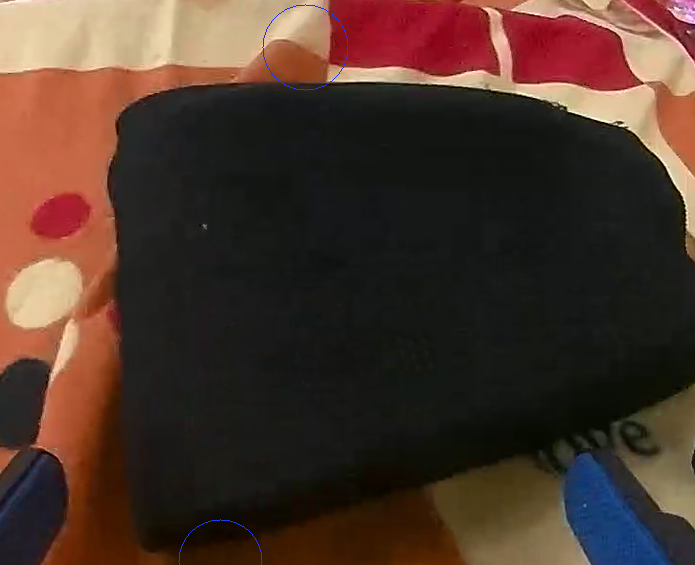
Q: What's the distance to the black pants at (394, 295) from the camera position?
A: 15.1 centimetres
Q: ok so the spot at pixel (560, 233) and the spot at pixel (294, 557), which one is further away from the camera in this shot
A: The spot at pixel (560, 233)
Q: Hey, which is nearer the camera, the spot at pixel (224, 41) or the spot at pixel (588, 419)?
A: The spot at pixel (588, 419)
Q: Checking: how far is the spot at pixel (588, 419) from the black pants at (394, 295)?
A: 7.1 centimetres
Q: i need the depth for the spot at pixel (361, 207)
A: 16.6 centimetres
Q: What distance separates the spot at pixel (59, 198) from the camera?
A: 23.8 centimetres
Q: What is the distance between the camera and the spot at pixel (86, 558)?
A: 12.4 centimetres
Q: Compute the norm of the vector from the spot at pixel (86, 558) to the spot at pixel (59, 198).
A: 16.8 centimetres
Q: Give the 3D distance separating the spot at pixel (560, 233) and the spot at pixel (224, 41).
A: 23.9 centimetres
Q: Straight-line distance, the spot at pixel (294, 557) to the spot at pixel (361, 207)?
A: 9.7 centimetres
